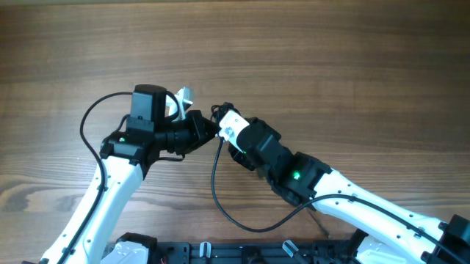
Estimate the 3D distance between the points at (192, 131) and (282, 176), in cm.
20.2
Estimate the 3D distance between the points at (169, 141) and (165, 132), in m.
0.020
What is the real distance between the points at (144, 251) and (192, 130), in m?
0.256
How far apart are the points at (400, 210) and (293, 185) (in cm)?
16.0
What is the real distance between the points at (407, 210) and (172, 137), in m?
0.415
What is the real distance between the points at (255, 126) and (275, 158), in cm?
6.5
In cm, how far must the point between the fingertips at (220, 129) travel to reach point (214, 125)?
2.2
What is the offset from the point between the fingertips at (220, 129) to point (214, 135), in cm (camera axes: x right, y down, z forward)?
-1.3, 1.3, -3.0
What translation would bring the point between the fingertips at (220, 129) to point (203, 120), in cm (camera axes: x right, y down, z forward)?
-3.6, -1.8, -4.5
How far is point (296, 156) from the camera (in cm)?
59.7
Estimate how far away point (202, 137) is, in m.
0.657
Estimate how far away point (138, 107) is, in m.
0.581
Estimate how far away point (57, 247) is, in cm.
42.7
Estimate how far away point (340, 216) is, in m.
0.525
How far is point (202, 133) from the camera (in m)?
0.660
